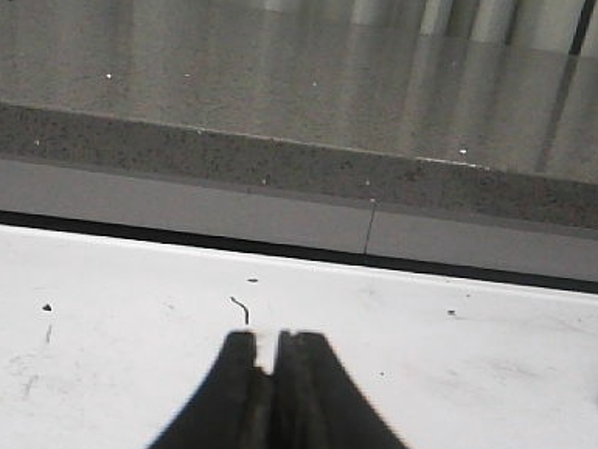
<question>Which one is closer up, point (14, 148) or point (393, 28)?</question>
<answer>point (14, 148)</answer>
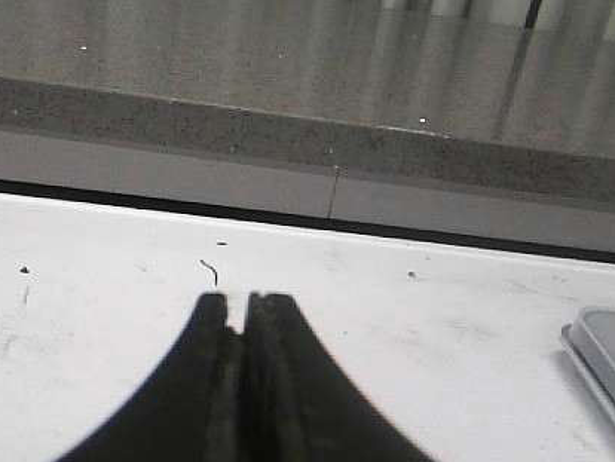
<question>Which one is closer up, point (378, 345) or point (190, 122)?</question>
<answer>point (378, 345)</answer>
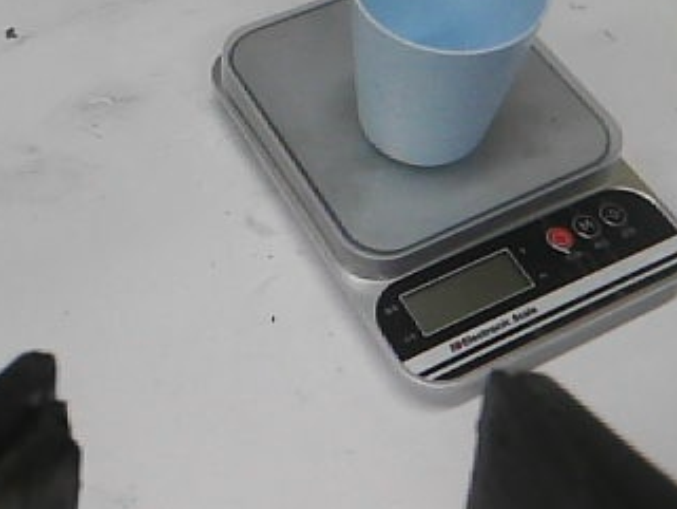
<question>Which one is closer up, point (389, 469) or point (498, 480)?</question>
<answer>point (498, 480)</answer>
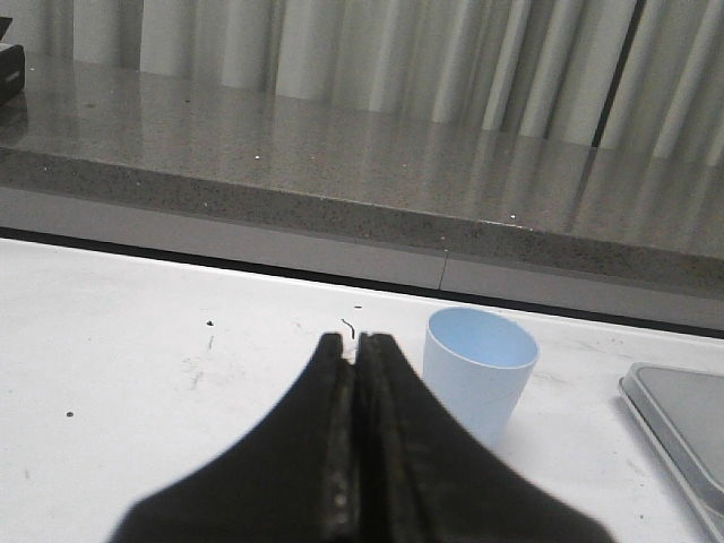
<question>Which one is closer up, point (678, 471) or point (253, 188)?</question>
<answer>point (678, 471)</answer>
